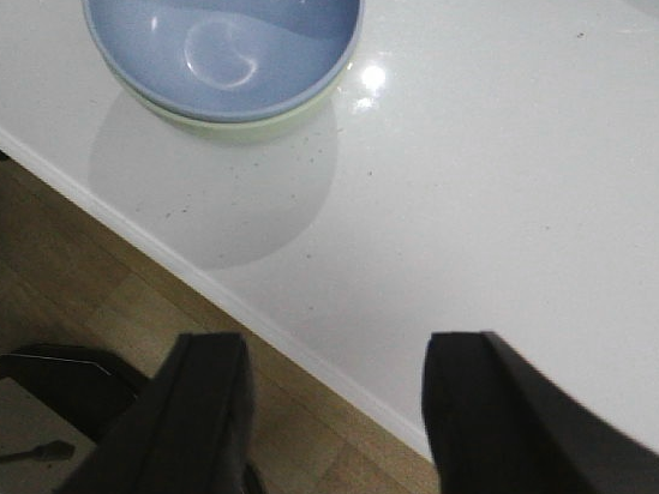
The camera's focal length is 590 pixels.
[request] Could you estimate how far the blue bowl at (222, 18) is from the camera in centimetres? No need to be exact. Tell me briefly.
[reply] About 35 centimeters.
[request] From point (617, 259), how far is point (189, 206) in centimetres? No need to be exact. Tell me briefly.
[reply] Close to 24 centimeters.
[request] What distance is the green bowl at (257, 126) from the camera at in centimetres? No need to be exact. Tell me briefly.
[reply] Maybe 28 centimeters.
